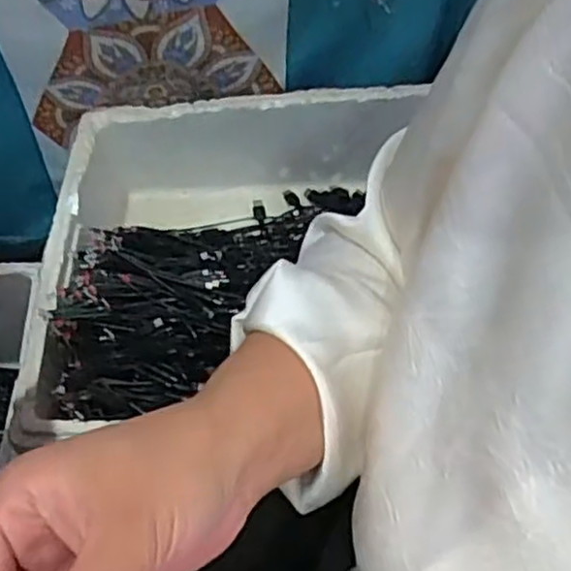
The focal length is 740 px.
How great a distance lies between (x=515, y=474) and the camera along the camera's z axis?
260mm

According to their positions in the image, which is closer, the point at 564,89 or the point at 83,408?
the point at 564,89

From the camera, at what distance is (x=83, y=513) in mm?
242

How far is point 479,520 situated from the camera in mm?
270

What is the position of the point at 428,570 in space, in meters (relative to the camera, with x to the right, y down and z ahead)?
(0.051, 0.104, 0.277)

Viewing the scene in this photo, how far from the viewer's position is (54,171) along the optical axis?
3.123ft

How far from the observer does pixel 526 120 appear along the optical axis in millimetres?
259

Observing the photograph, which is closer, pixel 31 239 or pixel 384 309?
pixel 384 309

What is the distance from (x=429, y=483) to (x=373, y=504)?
0.093ft

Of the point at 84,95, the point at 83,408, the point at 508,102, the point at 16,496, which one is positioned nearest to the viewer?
the point at 16,496

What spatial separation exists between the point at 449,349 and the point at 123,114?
680mm

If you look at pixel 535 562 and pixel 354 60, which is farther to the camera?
pixel 354 60

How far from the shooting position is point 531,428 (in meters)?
0.257

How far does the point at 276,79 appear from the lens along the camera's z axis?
36.08 inches

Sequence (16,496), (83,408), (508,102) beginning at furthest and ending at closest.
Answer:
(83,408) > (508,102) > (16,496)

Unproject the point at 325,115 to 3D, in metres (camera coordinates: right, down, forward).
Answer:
(0.045, -0.201, 0.885)

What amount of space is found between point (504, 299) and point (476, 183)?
0.043 meters

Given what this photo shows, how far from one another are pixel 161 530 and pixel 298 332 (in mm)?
119

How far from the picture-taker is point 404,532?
288mm

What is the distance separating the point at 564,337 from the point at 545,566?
0.242 ft

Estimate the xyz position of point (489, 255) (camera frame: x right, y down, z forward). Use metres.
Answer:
(0.073, -0.011, 0.279)

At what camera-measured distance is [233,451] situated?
0.891ft

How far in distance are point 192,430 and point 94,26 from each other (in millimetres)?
633
